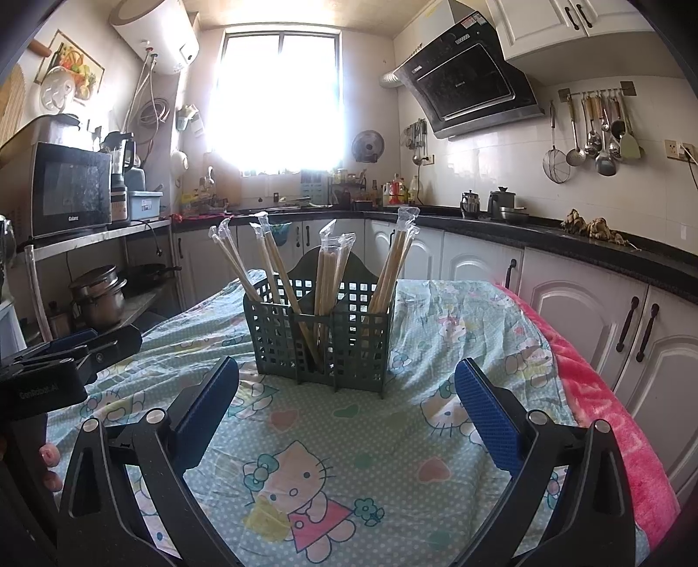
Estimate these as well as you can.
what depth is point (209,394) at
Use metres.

The camera sees point (209,394) at a depth of 0.08 m.

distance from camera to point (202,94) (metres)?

The camera is separated from point (202,94) by 1.58 m.

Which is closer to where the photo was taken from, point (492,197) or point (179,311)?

Between point (492,197) and point (179,311), the one that comes first in depth is point (492,197).

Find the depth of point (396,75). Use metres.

Looking through the camera, point (396,75) is about 1.38 m away.

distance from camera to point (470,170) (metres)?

The distance from the camera to point (470,170) is 1.43 m.

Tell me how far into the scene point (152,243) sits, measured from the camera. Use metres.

The camera's distance to point (152,243) comes out to 1.35 m.

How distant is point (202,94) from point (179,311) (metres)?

The distance separating point (179,311) and point (202,94) is roughly 1.79 m.

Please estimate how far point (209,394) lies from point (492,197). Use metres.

As the crow flies, point (209,394) to point (492,197) is 1.35 m.

